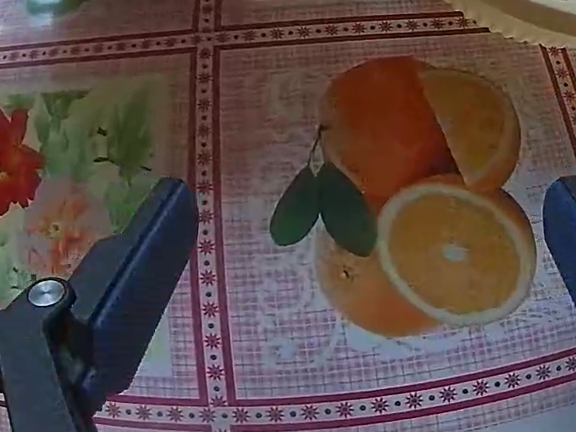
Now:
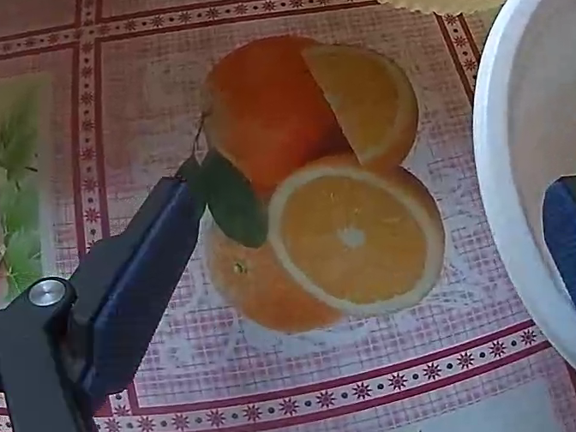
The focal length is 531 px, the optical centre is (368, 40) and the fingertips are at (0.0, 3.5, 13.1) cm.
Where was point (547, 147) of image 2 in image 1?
out of view
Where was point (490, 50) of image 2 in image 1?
out of view
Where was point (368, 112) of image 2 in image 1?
[474, 136]
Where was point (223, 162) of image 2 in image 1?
[337, 174]
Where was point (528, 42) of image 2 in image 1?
out of view
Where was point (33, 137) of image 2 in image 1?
[147, 137]
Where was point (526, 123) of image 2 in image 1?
out of view
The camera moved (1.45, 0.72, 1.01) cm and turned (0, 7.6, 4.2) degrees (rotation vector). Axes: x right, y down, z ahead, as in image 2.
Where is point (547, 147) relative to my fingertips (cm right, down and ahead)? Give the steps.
In image 1: out of view, so can't triangulate
Estimated depth ~ 14.4 cm
Right of the camera ~ 5.1 cm
Down from the camera ~ 3.0 cm
Offset = (right, down, depth) - fingertips = (5.1, 3.0, 14.4) - (0.0, 3.5, 13.1) = (5.1, -0.5, 1.3) cm
Between the fingers? no
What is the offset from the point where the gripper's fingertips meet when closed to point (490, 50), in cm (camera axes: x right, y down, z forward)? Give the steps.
In image 1: out of view, so can't triangulate
Estimated depth ~ 11.9 cm
Right of the camera = (x - centre x) * depth / focal length = (490 - 368) * 11.9 / 531 = 2.7 cm
Down from the camera = (y - centre y) * depth / focal length = (50 - 40) * 11.9 / 531 = 0.2 cm
Offset = (right, down, depth) - fingertips = (2.7, 0.2, 11.9) - (0.0, 3.5, 13.1) = (2.7, -3.3, -1.2) cm
Between the fingers? no
